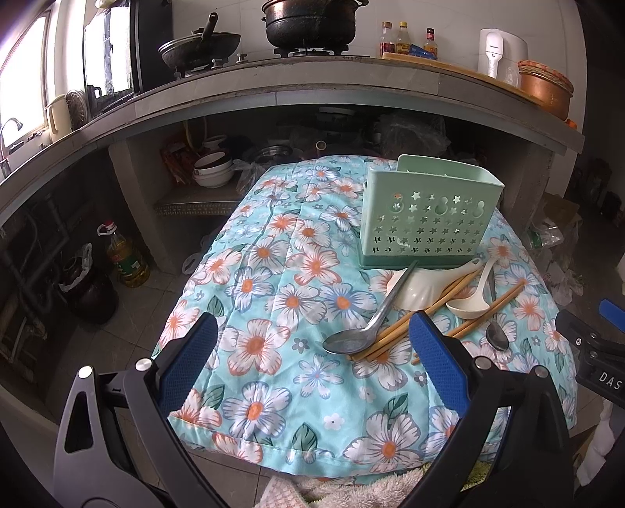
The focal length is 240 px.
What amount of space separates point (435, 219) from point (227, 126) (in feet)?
3.827

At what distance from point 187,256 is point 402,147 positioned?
3.439 feet

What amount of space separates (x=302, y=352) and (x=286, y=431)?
0.085 meters

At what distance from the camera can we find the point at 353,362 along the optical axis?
0.224 meters

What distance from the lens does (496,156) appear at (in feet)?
2.200

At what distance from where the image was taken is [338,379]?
206 millimetres

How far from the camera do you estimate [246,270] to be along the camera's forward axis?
31.9 cm

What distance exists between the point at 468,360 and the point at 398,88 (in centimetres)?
54.8

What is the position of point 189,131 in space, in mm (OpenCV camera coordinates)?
(-575, -544, 907)

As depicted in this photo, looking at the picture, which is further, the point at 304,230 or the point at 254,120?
the point at 254,120

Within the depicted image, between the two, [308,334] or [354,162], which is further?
[354,162]

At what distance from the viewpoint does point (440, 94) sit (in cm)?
40.6

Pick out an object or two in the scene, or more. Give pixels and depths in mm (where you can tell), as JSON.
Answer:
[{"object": "concrete counter", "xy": [312, 84], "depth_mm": 439}, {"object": "oil bottle", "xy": [127, 256], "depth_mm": 864}, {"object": "white ceramic ladle", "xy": [413, 289], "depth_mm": 279}, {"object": "black pot", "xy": [310, 21]}, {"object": "white soup spoon", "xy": [468, 301], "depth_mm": 271}, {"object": "flower-print cloth", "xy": [296, 296], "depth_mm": 286}]

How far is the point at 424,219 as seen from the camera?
278 mm

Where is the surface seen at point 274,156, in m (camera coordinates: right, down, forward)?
(-0.144, -0.336, 0.824)

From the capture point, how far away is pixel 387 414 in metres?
0.177

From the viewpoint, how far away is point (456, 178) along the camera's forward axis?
0.235 meters
